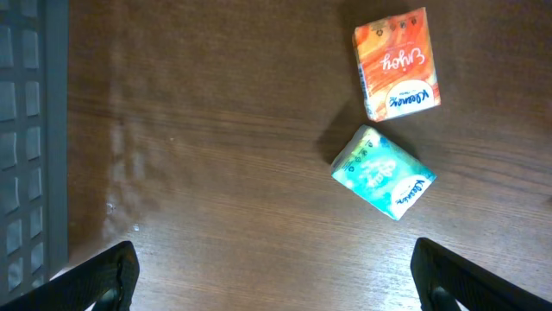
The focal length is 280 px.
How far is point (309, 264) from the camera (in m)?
0.295
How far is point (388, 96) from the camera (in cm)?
22.1
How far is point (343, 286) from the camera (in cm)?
29.9
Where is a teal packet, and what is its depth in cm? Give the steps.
Position in the image: (374, 168)
Edge pixels: (345, 147), (418, 199)
Size in pixels = √((418 - 345)² + (199 - 147)²) = 90 px
True size ≈ 7.6 cm
Distance from the camera = focal length × true size / size in pixels = 280 × 7.6 / 90 = 23.6 cm
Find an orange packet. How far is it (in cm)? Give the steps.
Position in the image: (392, 42)
Edge pixels: (387, 17), (405, 114)
Size in pixels = √((405 - 387)² + (114 - 17)²) = 99 px
True size ≈ 7.5 cm
Distance from the camera = focal length × true size / size in pixels = 280 × 7.5 / 99 = 21.2 cm
